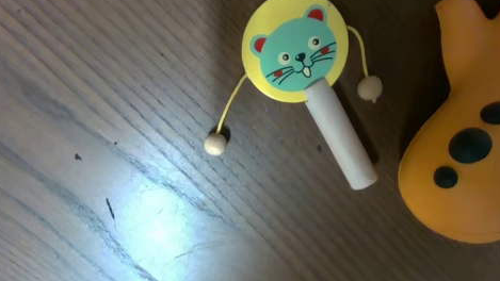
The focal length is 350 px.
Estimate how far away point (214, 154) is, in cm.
18.6
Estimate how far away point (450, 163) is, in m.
0.134
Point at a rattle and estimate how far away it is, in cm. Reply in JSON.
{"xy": [296, 45], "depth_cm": 16.4}
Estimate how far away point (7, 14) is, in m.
0.170
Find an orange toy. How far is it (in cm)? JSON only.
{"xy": [485, 167], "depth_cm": 12.8}
